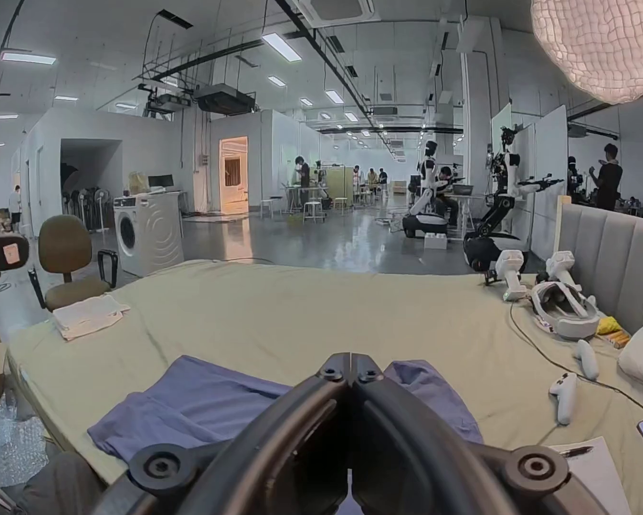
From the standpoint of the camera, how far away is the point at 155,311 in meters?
0.850

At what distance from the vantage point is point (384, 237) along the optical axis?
170.27 inches

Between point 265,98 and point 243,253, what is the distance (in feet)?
19.655

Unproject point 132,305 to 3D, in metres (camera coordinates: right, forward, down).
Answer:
(-0.732, 0.885, 0.194)

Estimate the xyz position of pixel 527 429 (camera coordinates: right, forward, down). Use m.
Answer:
(0.357, 0.329, 0.325)

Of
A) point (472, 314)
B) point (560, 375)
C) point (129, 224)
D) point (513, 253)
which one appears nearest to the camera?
point (560, 375)

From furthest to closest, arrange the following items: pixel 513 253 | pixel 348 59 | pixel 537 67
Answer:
1. pixel 348 59
2. pixel 537 67
3. pixel 513 253

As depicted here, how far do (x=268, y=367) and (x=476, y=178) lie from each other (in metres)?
6.019

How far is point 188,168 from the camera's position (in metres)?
7.064

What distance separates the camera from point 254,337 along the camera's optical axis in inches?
28.63

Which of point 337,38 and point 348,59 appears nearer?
point 337,38

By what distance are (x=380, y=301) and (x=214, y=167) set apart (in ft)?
25.759

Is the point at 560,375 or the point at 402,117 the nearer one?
the point at 560,375

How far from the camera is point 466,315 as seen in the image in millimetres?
779

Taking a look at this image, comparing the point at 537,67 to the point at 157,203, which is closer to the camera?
the point at 157,203

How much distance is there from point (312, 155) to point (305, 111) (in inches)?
60.93

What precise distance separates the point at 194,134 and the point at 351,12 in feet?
19.136

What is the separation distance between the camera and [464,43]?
3.297 metres

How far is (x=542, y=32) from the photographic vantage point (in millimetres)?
722

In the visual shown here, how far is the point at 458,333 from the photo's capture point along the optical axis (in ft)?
2.246

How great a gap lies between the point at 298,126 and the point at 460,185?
540.2 cm

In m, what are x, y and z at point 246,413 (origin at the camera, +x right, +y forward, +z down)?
(-0.149, 0.454, 0.296)

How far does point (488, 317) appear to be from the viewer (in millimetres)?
740
